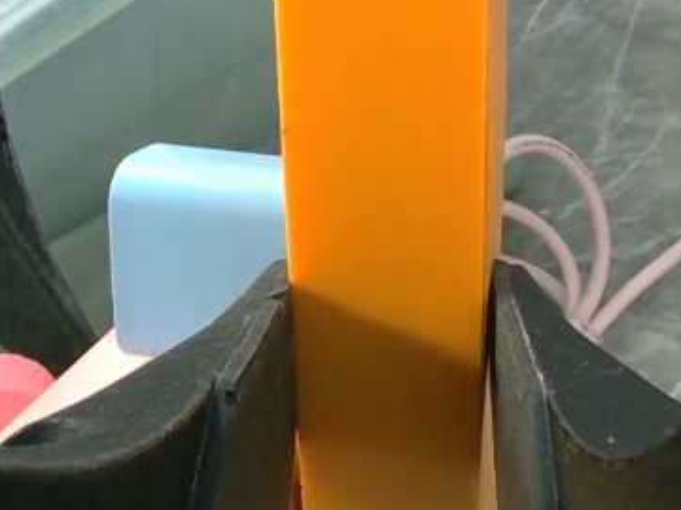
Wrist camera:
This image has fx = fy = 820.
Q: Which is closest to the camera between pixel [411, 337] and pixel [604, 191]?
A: That's pixel [411, 337].
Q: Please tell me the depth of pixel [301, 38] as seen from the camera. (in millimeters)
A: Depth: 111 mm.
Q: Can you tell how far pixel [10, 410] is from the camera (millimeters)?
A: Estimated at 185 mm.
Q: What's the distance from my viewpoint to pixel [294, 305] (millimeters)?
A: I'd estimate 129 mm.
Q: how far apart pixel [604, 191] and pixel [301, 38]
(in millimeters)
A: 314 mm
